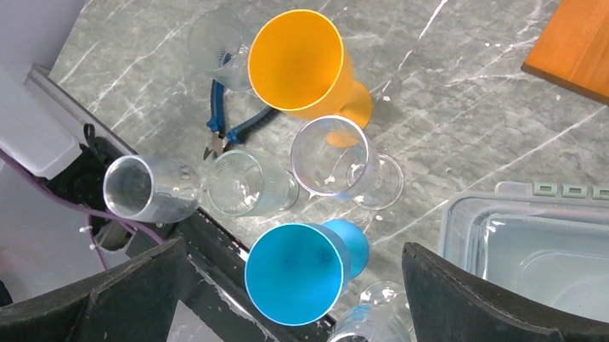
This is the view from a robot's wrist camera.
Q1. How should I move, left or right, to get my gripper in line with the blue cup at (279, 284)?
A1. left

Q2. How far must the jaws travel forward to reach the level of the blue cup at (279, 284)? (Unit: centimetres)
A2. 8.0

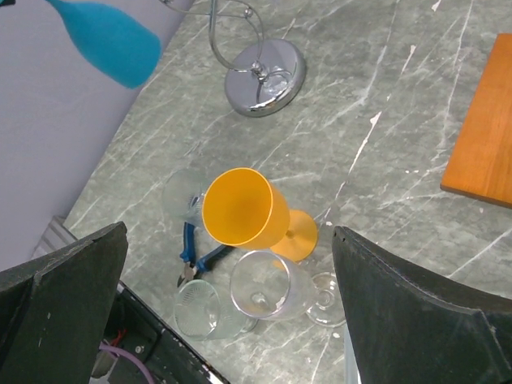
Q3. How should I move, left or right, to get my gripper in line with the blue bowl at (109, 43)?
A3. left

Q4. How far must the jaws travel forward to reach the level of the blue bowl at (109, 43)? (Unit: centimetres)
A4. 30.8

